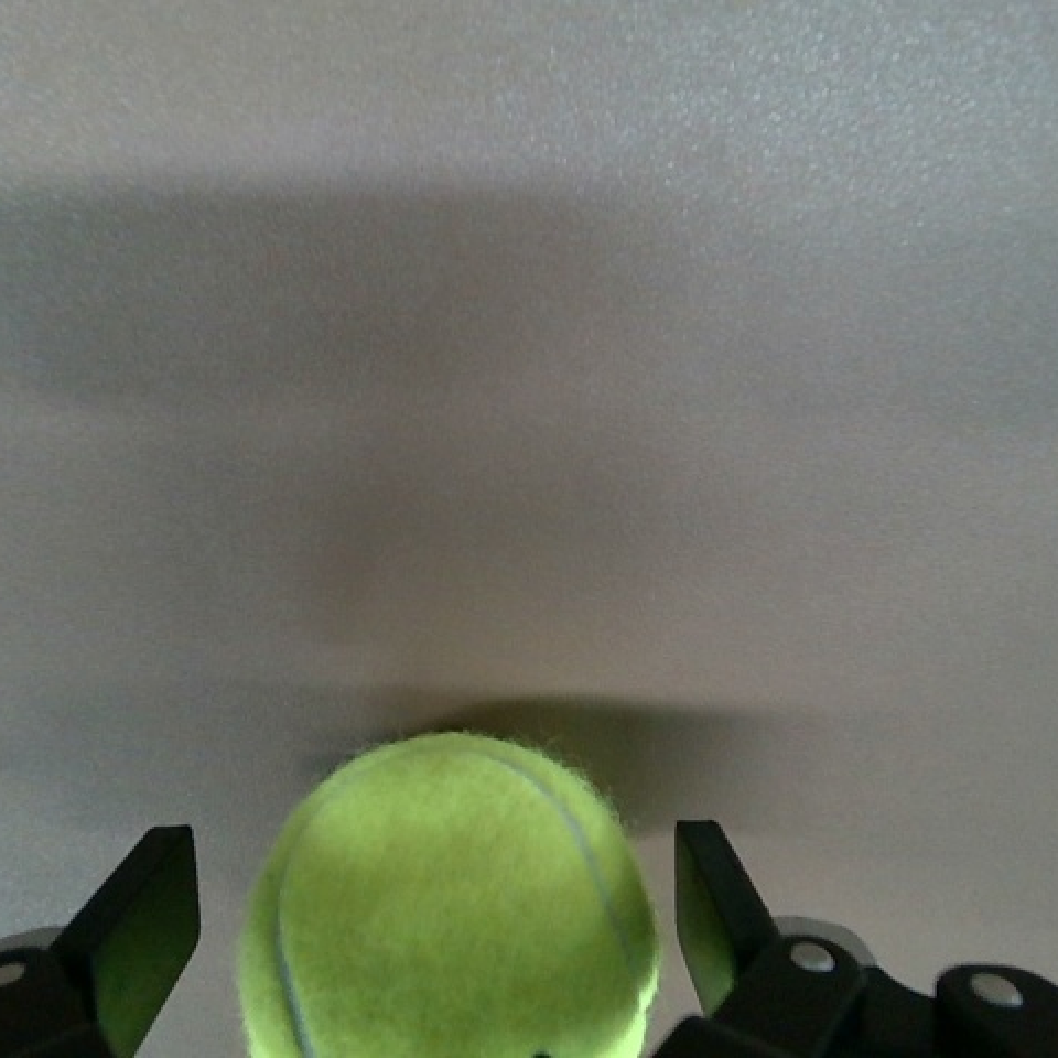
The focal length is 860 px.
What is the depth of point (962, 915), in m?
0.17
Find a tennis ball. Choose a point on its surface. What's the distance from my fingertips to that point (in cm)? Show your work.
Where the fingertips would meet: pixel (436, 843), depth ≈ 16.4 cm
Tennis ball: pixel (450, 902), depth ≈ 12.0 cm
Forward = object depth - fingertip depth = 12.0 - 16.4 = -4.4 cm
Right of the fingertips ≈ 0.5 cm
Down from the fingertips ≈ -0.8 cm
Distance = sqrt(forward^2 + right^2 + down^2) = sqrt((-4.4)^2 + 0.5^2 + (-0.8)^2) = 4.5 cm
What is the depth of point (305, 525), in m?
0.15
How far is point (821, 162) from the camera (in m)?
0.12
